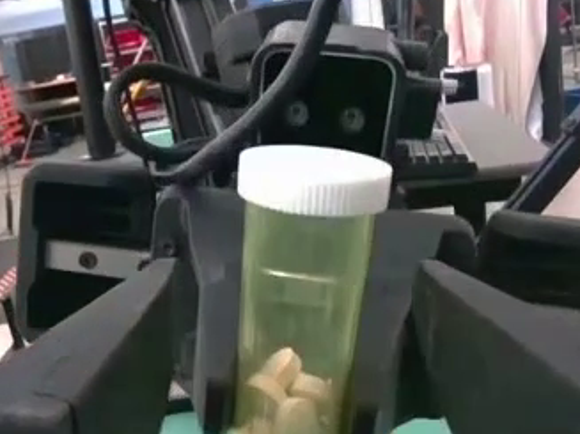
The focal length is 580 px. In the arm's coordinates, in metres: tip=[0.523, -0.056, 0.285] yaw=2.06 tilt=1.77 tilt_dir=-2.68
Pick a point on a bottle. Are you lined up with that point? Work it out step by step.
Bottle: at (298, 323)
Going straight down, the gripper lands at: (299, 284)
Error right in the image ≈ -0.001 m
Error up in the image ≈ -0.008 m
Image right, in the arm's axes = (cos(yaw), sin(yaw)) = (cos(2.06), sin(2.06)) = (-0.470, 0.883)
Image up, in the arm's axes = (-sin(yaw), cos(yaw)) = (-0.883, -0.470)
Move = error right · image right + error up · image up = -0.001 · (-0.470, 0.883) + (-0.008) · (-0.883, -0.470) = (0.008, 0.003) m
Goal = tip + move = (0.523, -0.056) + (0.008, 0.003) = (0.531, -0.053) m
Length of the move = √(0.008² + 0.003²) = 0.009 m
Lined up (within 0.02 m)? 0.009 < 0.02, so yes
